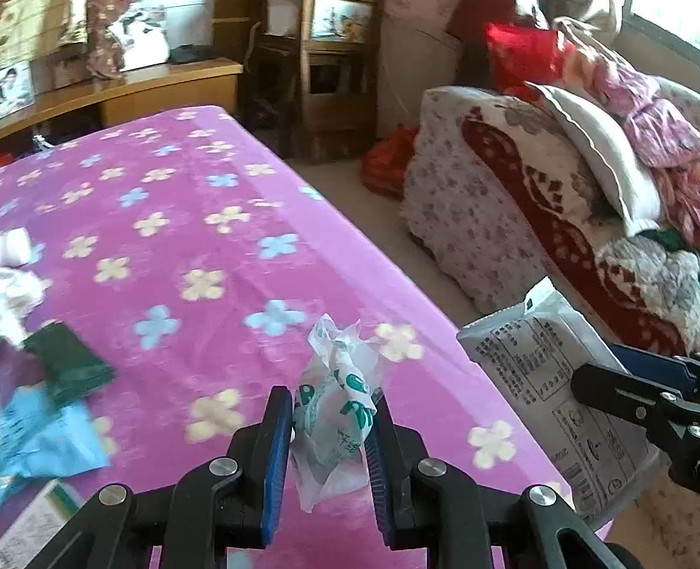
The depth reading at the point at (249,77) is 57.3 inches.
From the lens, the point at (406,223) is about 44.5 inches away.
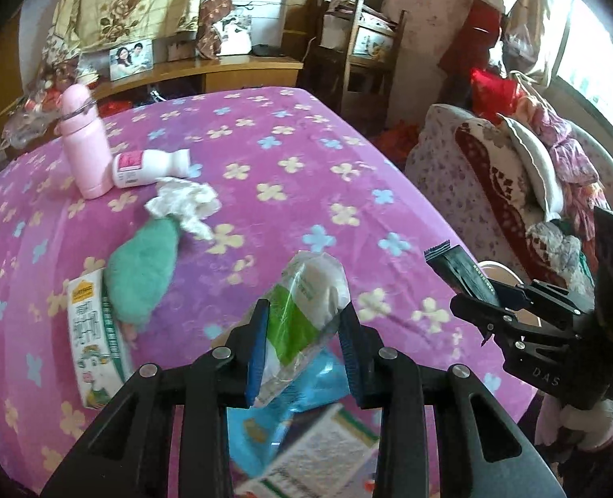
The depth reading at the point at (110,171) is 9.9 inches.
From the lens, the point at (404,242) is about 11.7 inches away.
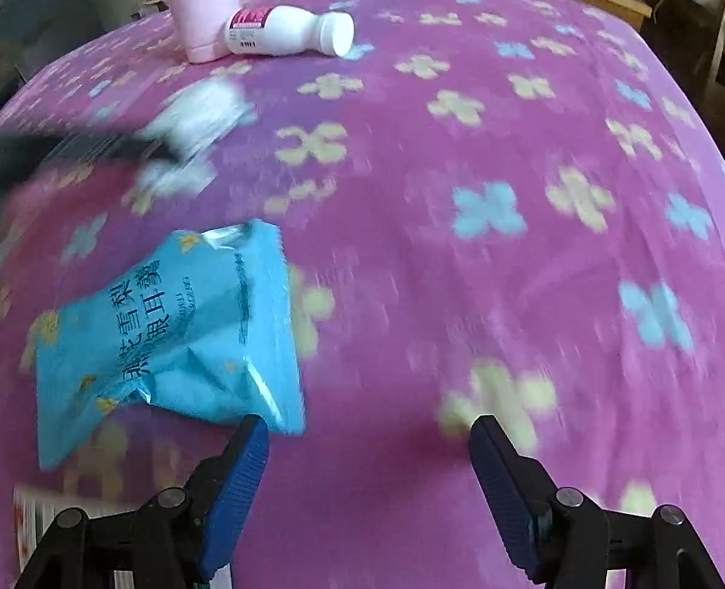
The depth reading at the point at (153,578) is 1.7 inches.
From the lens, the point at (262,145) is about 8.2 inches away.
